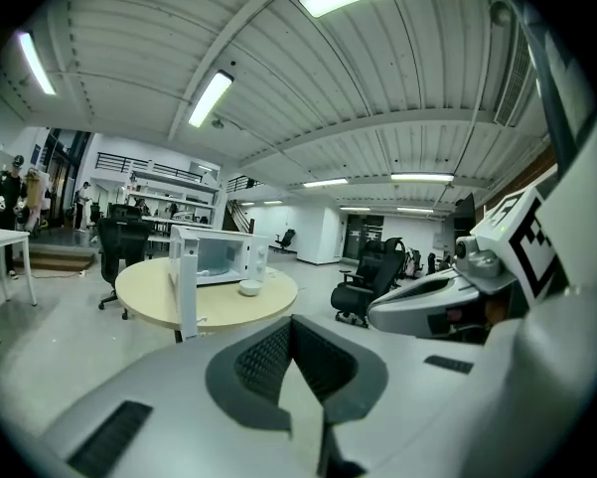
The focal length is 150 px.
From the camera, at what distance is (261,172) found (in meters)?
4.43

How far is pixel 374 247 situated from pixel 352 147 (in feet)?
6.58

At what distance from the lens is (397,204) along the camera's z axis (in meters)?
4.89

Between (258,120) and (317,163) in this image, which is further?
(317,163)

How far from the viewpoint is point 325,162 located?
347.1 centimetres

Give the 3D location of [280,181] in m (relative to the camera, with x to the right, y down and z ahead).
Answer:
(-0.613, -2.027, 5.058)

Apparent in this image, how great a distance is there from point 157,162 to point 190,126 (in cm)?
537.6

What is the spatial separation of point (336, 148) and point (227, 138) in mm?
2313

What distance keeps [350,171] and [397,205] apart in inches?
100.55

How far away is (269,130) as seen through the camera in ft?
8.09

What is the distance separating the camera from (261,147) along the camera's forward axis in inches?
121.81

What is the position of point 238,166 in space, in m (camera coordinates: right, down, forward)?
(-1.650, -2.051, 3.802)

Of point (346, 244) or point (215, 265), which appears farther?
point (346, 244)

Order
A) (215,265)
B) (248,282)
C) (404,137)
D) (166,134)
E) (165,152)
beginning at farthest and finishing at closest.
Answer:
(165,152) > (166,134) > (404,137) > (215,265) > (248,282)

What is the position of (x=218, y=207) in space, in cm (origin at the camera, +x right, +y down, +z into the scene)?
(-202.2, -81.5, 346.0)

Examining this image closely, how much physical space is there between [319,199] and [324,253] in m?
2.09

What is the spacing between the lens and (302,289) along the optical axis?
2.98m

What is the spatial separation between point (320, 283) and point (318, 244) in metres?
2.18

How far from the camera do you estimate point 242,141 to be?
2.85 metres

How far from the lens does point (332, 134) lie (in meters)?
2.14

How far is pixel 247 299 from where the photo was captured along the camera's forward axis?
1.917 feet

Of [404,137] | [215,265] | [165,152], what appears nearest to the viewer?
[215,265]

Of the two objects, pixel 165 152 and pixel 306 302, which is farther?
pixel 165 152
